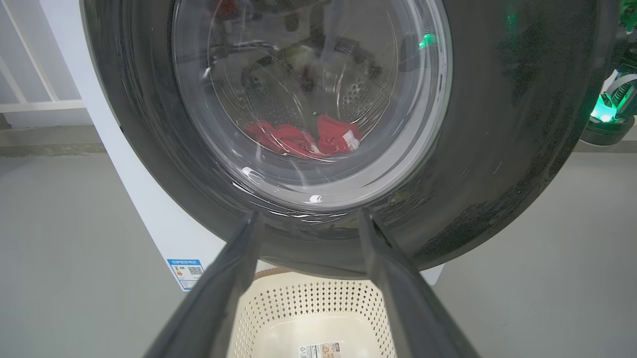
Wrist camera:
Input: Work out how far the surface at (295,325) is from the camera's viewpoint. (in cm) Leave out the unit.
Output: 47.5
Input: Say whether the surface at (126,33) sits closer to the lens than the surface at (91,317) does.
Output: yes
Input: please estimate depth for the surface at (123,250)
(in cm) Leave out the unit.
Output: 61.4
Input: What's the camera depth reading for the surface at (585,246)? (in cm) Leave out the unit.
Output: 63.0
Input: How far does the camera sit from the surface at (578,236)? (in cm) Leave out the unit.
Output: 66.3
